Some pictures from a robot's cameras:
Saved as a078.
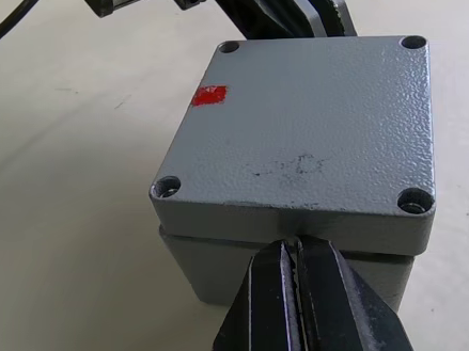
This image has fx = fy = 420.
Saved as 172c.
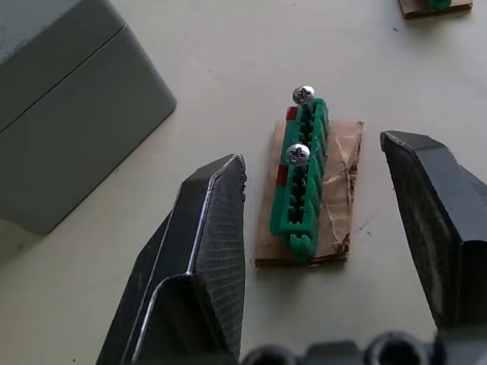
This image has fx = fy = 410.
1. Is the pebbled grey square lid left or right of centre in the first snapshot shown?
right
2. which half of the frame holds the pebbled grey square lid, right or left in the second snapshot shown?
left
